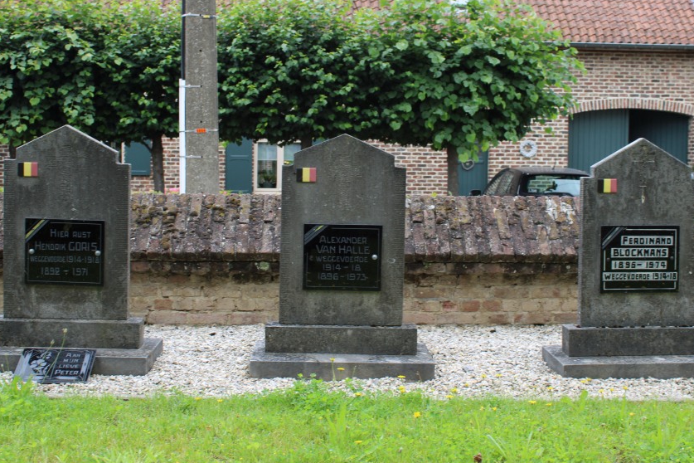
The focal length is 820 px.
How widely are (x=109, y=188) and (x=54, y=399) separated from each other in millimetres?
1575

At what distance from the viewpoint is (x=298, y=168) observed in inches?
222

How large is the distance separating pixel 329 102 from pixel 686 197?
21.0 ft

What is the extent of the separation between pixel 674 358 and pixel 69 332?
4.11 meters

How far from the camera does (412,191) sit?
17.4m

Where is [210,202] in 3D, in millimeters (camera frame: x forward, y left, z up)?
(7055, 1172, 246)

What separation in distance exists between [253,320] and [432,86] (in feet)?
16.8

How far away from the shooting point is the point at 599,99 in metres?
17.6

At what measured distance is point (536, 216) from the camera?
7.05m

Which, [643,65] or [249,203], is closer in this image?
[249,203]

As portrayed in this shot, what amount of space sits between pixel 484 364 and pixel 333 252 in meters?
1.31

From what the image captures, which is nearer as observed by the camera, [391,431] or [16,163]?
[391,431]

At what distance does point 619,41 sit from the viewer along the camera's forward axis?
17103mm

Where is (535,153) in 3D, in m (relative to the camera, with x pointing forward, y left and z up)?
(17.54, -4.05, 1.69)

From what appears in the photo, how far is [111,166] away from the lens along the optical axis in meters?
5.65

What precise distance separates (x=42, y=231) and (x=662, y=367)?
4276mm

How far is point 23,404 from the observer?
426 cm

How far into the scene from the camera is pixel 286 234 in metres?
5.65

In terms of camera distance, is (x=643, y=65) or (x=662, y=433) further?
(x=643, y=65)

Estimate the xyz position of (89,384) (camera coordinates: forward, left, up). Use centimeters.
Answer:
(515, 160, -95)

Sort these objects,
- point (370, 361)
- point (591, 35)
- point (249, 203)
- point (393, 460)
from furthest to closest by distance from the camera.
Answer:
point (591, 35) → point (249, 203) → point (370, 361) → point (393, 460)

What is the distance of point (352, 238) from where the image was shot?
18.6 ft

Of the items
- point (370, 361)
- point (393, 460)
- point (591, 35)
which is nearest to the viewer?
point (393, 460)
